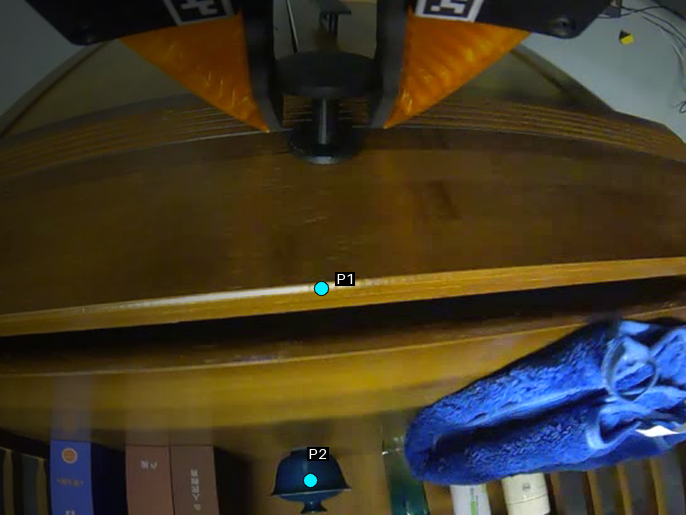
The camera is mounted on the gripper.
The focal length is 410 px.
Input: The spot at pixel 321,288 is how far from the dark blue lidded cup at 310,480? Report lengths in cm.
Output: 27.6
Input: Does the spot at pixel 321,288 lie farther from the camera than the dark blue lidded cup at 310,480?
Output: no
